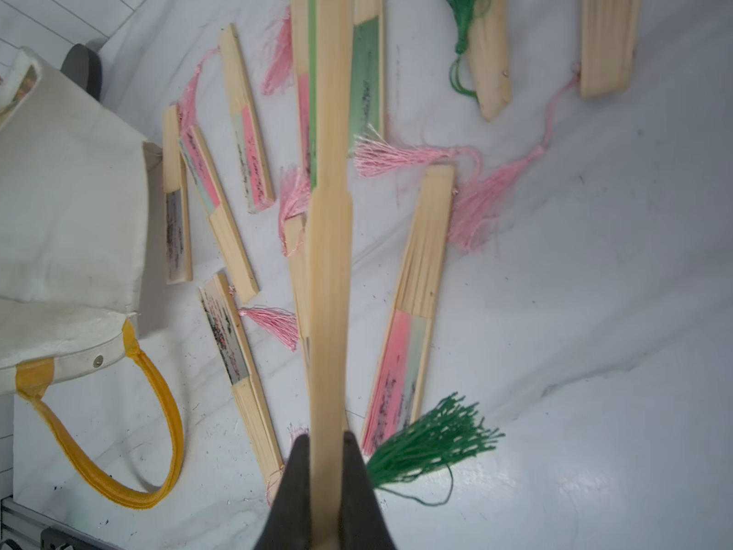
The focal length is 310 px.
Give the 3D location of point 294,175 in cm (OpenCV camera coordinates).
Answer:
(-7.0, -8.9, 28.7)

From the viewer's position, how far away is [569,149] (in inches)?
8.29

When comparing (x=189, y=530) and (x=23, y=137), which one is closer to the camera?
(x=23, y=137)

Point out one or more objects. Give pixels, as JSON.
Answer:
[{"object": "green fan", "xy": [328, 286]}, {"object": "green tassel", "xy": [425, 446]}]

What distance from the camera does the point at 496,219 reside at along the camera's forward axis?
0.223m

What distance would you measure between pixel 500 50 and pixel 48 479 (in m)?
0.792

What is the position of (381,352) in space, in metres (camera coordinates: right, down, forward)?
(0.010, 0.055, 0.239)

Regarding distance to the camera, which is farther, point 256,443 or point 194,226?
point 194,226

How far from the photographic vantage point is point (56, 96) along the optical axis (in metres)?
0.274

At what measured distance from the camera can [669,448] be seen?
0.186 metres

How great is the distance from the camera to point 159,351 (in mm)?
350

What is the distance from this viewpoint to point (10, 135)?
23.4cm

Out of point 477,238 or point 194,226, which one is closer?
point 477,238

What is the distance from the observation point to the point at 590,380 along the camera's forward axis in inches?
7.87

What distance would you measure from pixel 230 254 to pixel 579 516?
0.323m

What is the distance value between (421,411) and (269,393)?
0.144 meters

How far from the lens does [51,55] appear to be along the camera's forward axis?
0.466 meters

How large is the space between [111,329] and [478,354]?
409mm
